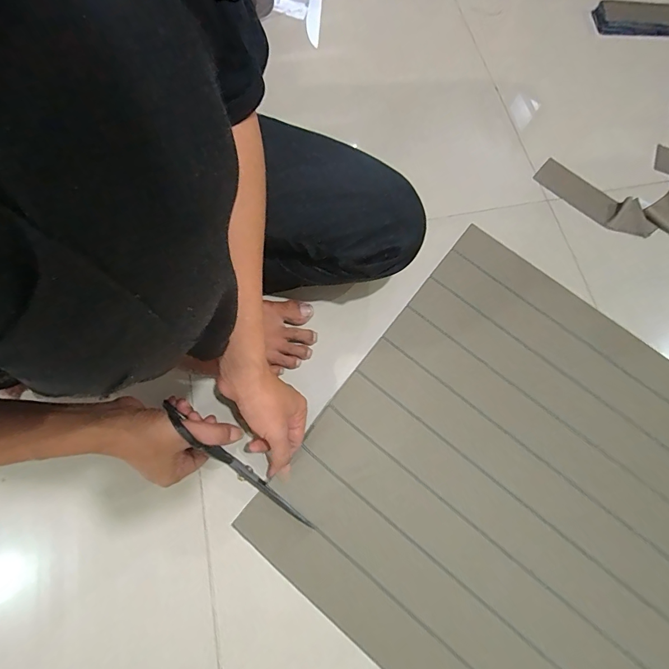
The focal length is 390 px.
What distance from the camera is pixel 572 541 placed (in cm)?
48.8

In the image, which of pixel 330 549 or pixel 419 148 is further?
pixel 419 148

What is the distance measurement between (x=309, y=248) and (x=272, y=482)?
27.8cm

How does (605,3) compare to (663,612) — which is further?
(605,3)

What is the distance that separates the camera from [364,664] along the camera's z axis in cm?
44.3

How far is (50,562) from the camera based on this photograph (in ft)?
1.539

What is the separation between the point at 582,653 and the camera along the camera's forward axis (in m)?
0.454

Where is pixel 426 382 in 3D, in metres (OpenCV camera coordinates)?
(0.127, 0.065, 0.540)

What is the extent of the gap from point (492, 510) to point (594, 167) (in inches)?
22.76

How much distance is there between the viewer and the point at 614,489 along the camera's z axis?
503mm

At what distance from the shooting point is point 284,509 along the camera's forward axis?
18.83 inches

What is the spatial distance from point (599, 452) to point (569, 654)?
0.748 feet

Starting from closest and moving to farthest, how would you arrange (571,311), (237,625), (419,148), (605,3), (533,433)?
(237,625) → (533,433) → (571,311) → (419,148) → (605,3)

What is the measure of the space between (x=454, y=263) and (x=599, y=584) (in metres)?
0.437

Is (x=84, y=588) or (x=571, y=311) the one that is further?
(x=571, y=311)

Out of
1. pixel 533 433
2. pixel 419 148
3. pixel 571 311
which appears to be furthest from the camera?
pixel 419 148

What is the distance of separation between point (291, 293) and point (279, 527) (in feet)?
0.997

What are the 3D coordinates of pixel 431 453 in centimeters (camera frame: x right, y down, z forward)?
(12.6, 15.2, 51.2)

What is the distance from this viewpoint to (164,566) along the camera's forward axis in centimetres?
46.7

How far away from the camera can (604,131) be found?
2.266ft

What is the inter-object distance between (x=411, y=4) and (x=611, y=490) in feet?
3.067

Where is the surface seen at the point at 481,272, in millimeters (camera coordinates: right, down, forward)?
(224, -96, 586)

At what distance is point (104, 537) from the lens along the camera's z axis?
477 mm
